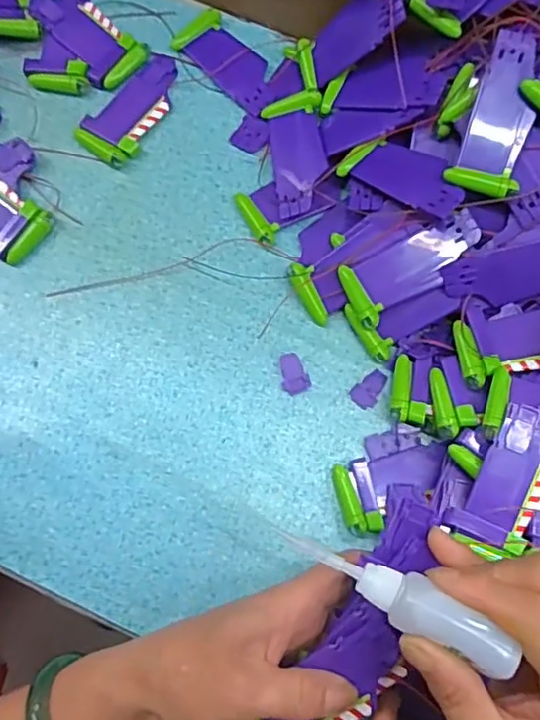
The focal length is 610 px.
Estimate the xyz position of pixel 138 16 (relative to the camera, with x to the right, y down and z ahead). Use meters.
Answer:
(-0.098, -0.258, 0.471)

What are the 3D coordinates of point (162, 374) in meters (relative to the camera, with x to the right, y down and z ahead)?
(-0.071, 0.010, 0.408)

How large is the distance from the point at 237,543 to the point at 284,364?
11.7 cm

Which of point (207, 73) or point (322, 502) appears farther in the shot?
point (207, 73)

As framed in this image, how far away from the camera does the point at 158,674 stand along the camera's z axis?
0.286m

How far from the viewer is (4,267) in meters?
0.430

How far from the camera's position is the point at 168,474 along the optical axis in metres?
0.393

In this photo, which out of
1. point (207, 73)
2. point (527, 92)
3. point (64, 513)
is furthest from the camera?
point (207, 73)

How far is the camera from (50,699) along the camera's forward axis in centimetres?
31.1

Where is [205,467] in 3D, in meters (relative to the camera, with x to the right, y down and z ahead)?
(-0.041, 0.069, 0.392)

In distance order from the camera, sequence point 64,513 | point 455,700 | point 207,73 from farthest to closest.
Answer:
point 207,73
point 64,513
point 455,700

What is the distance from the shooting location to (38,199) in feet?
1.424

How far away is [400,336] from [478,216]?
3.44 inches

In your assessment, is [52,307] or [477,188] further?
[52,307]

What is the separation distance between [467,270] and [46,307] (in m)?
0.277

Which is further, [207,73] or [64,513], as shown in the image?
[207,73]

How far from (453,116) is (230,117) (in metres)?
0.162

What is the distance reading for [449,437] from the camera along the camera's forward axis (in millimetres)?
362

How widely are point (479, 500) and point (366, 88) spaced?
0.287 m

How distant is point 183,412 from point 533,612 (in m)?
0.244

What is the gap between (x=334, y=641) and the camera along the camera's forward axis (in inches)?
11.30

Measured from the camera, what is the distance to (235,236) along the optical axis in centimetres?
42.7

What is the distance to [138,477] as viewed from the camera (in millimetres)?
392
